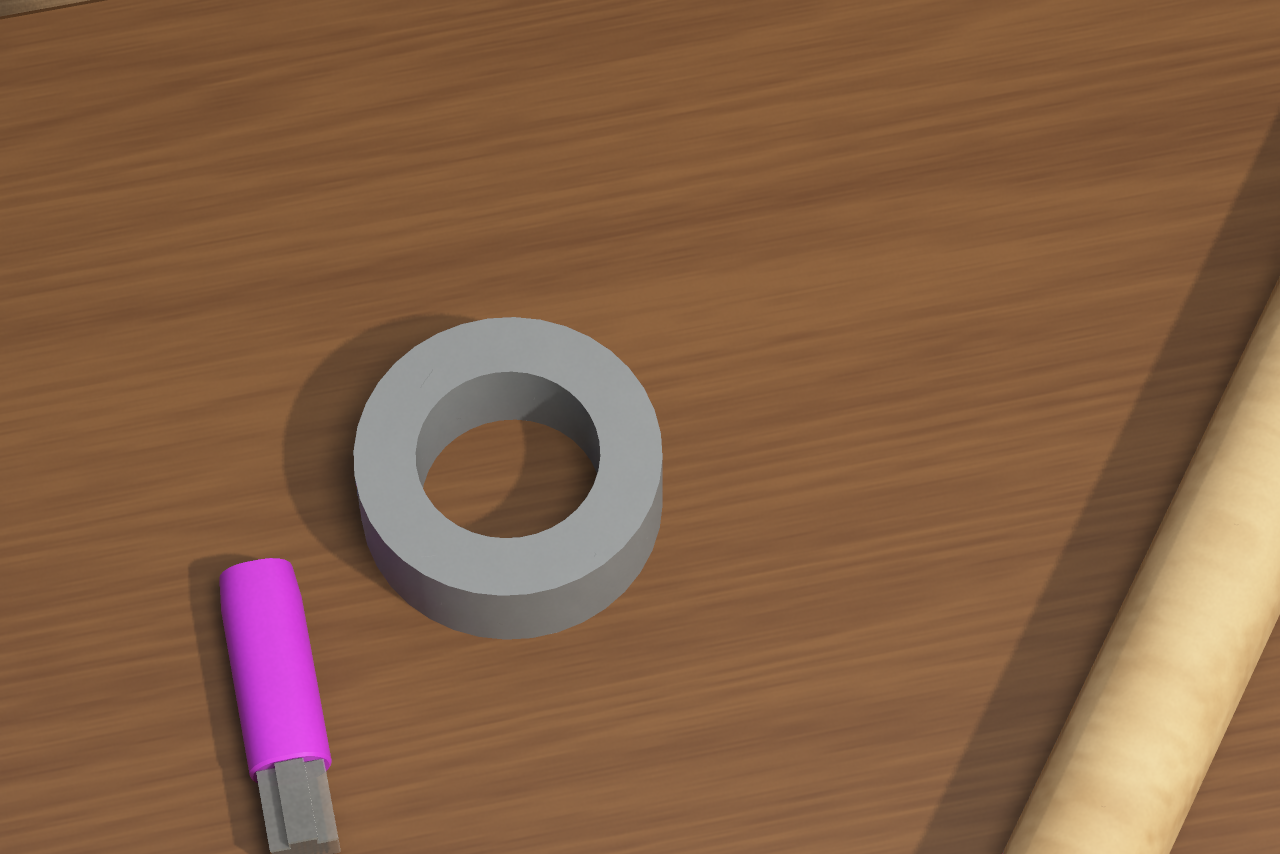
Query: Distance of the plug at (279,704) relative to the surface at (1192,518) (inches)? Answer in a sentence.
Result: The estimated distance from the plug at (279,704) to the surface at (1192,518) is 6.2 inches.
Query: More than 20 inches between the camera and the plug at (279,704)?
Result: yes
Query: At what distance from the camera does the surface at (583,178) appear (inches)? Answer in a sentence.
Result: The surface at (583,178) has a depth from the camera of 29.7 inches.
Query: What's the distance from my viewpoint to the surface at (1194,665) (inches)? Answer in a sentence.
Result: Relative to the camera, the surface at (1194,665) sits at a depth of 27.0 inches.
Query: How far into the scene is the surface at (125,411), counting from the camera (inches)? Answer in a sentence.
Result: From the lens, the surface at (125,411) is about 28.9 inches away.
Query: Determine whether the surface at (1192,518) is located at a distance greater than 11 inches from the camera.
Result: yes
